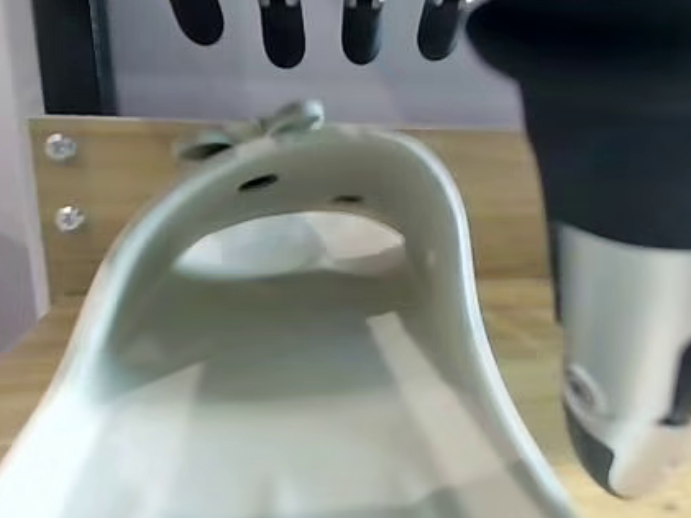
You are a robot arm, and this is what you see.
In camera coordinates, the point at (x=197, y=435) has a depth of 13.8 centimetres.
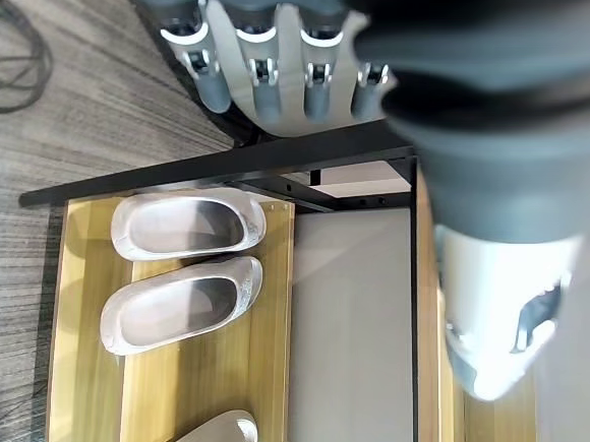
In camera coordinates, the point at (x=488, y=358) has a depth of 10.0 centimetres.
